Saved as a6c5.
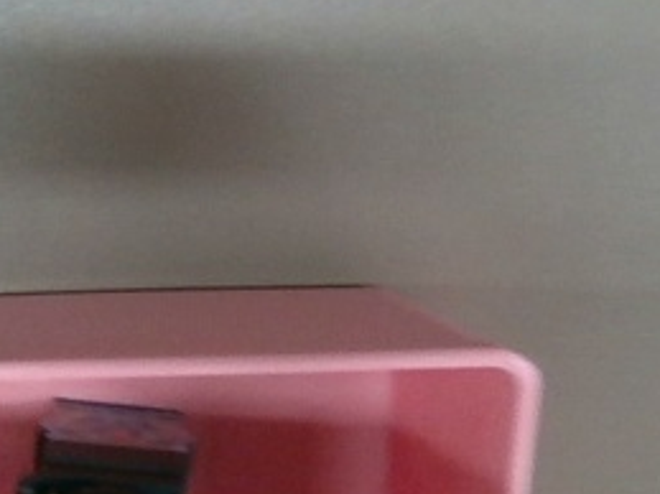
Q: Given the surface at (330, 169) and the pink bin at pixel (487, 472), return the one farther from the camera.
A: The surface at (330, 169).
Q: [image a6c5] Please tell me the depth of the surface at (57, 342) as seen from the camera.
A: 189 mm.
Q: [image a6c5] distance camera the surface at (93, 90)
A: 230 mm.
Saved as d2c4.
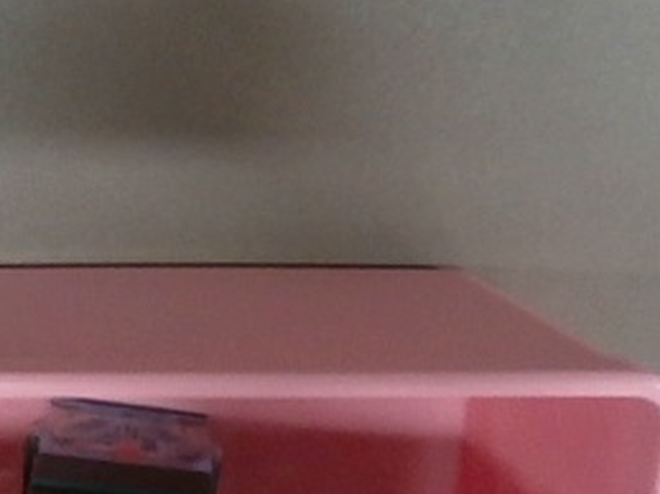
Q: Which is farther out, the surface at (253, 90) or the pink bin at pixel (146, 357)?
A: The surface at (253, 90).
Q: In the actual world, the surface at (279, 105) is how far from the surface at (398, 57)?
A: 25 mm.
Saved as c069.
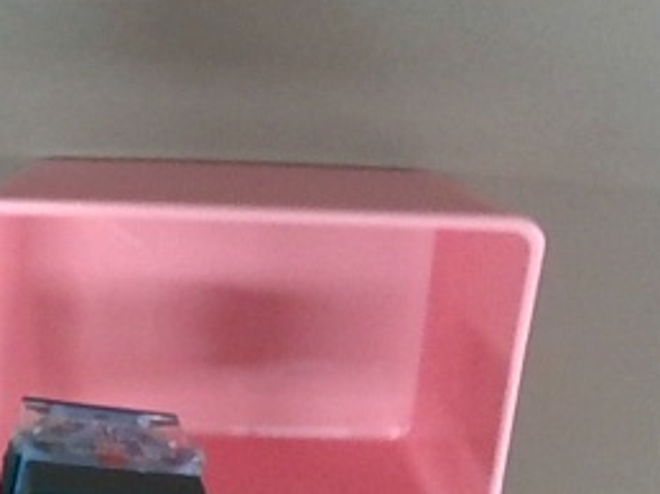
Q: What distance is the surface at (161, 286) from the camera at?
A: 310 mm.
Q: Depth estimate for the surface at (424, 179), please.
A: 297 mm.
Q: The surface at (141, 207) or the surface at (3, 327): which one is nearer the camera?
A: The surface at (141, 207).
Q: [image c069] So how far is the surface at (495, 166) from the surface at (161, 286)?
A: 110 mm.
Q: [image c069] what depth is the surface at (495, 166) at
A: 314 mm.
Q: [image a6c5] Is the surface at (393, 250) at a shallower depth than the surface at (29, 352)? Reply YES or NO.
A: NO.
